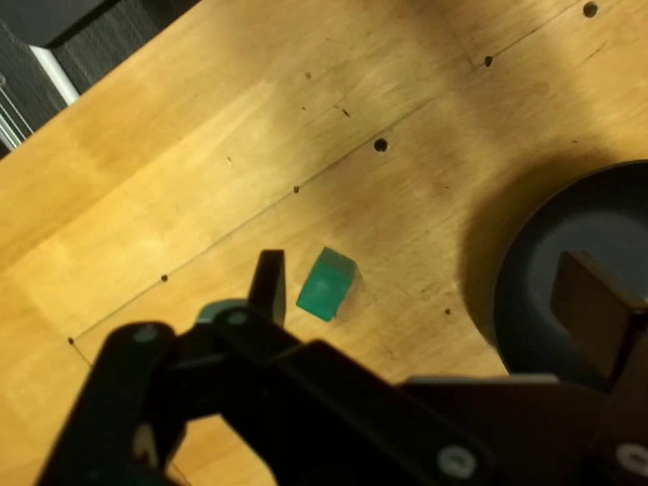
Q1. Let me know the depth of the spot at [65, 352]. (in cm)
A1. That's 42.1 cm.

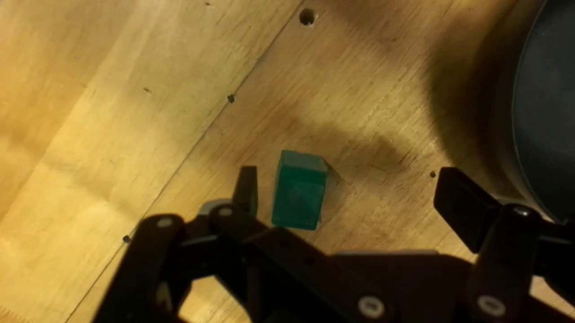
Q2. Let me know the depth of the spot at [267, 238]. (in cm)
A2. That's 9.2 cm.

